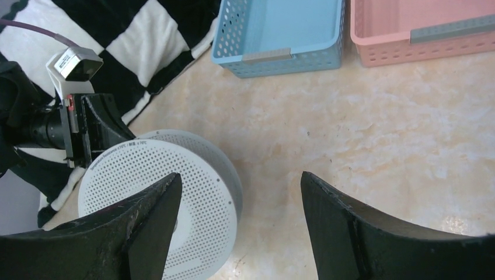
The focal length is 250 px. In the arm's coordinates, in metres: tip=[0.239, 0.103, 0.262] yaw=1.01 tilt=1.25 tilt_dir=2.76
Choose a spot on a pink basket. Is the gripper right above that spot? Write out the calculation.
Pink basket: at (415, 37)
Spot straight below the gripper: (326, 208)
Offset right in the picture ~ 0.133 m
Offset up in the picture ~ 0.177 m
Picture right, in the arm's axes = (cos(yaw), sin(yaw)) = (cos(1.01), sin(1.01)) = (0.532, 0.847)
Picture up, in the arm's axes = (-sin(yaw), cos(yaw)) = (-0.847, 0.532)
Move = offset right * picture right + offset up * picture up = 0.133 * (0.532, 0.847) + 0.177 * (-0.847, 0.532) = (-0.079, 0.207) m
Target = tip + move = (0.239, 0.103) + (-0.079, 0.207) = (0.160, 0.310) m
Length of the move = sqrt((-0.079)**2 + 0.207**2) = 0.222 m
Lined up (within 0.02 m)? 0.222 >= 0.02, so no
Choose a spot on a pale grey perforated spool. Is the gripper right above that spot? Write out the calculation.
Pale grey perforated spool: at (136, 163)
Spot straight below the gripper: (326, 208)
Offset right in the picture ~ -0.168 m
Offset up in the picture ~ 0.041 m
Picture right, in the arm's axes = (cos(yaw), sin(yaw)) = (cos(1.01), sin(1.01)) = (0.532, 0.847)
Picture up, in the arm's axes = (-sin(yaw), cos(yaw)) = (-0.847, 0.532)
Move = offset right * picture right + offset up * picture up = -0.168 * (0.532, 0.847) + 0.041 * (-0.847, 0.532) = (-0.124, -0.120) m
Target = tip + move = (0.239, 0.103) + (-0.124, -0.120) = (0.115, -0.017) m
Length of the move = sqrt((-0.124)**2 + (-0.120)**2) = 0.173 m
Lined up (within 0.02 m)? 0.173 >= 0.02, so no
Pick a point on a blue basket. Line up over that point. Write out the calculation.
Blue basket: at (279, 35)
Spot straight below the gripper: (326, 208)
Offset right in the picture ~ -0.055 m
Offset up in the picture ~ 0.316 m
Picture right, in the arm's axes = (cos(yaw), sin(yaw)) = (cos(1.01), sin(1.01)) = (0.532, 0.847)
Picture up, in the arm's axes = (-sin(yaw), cos(yaw)) = (-0.847, 0.532)
Move = offset right * picture right + offset up * picture up = -0.055 * (0.532, 0.847) + 0.316 * (-0.847, 0.532) = (-0.297, 0.122) m
Target = tip + move = (0.239, 0.103) + (-0.297, 0.122) = (-0.058, 0.225) m
Length of the move = sqrt((-0.297)**2 + 0.122**2) = 0.321 m
Lined up before the move (within 0.02 m)? 0.321 >= 0.02, so no
